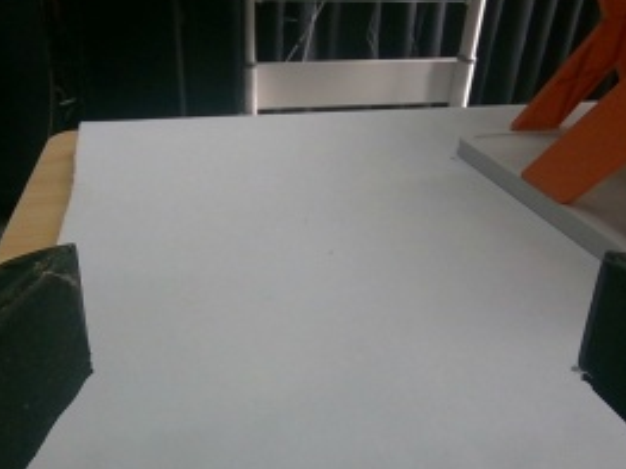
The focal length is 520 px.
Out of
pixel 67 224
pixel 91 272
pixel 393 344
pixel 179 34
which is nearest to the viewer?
pixel 393 344

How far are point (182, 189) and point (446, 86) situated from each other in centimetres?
170.1

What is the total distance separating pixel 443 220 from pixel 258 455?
0.581 ft

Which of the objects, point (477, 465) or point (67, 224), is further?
point (67, 224)

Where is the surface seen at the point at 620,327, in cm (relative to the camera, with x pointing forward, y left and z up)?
(8.9, -5.2, -1.6)

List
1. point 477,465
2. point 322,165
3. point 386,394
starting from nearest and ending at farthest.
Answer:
1. point 477,465
2. point 386,394
3. point 322,165

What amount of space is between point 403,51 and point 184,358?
1.964 m

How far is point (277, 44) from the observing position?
6.018 ft

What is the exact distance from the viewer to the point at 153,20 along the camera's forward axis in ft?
4.758

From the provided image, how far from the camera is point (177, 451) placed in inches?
6.01

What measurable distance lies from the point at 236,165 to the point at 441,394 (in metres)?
0.217

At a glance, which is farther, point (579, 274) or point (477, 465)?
point (579, 274)

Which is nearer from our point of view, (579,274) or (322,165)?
(579,274)

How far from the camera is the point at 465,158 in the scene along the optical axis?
14.31 inches

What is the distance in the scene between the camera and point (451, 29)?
1946mm

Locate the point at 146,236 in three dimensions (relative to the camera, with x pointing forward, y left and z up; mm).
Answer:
(261, 86, -1)

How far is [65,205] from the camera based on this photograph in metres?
0.321

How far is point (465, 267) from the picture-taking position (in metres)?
0.247

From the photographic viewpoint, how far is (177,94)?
1545 mm

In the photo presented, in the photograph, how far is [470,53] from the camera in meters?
1.768

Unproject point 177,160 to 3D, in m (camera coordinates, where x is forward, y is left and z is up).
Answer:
(0.350, 0.093, 0.050)

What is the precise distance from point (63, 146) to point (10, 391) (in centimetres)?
39.3

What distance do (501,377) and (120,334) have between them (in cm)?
14.3
